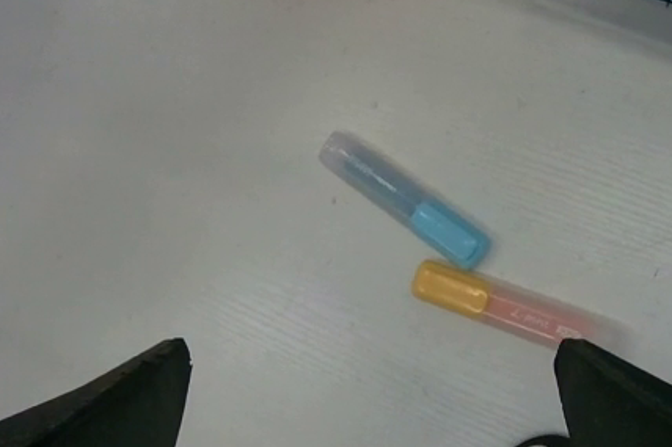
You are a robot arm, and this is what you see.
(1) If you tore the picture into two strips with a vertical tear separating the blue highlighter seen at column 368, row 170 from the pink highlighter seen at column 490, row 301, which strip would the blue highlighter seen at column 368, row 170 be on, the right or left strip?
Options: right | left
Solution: left
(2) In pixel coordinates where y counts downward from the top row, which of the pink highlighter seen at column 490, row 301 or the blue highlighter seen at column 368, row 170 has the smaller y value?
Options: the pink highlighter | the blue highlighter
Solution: the blue highlighter
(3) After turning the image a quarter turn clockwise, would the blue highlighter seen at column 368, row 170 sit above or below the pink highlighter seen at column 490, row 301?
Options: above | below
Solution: above
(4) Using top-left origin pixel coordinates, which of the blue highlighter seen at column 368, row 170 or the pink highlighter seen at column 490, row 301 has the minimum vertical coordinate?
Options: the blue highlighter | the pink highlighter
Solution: the blue highlighter
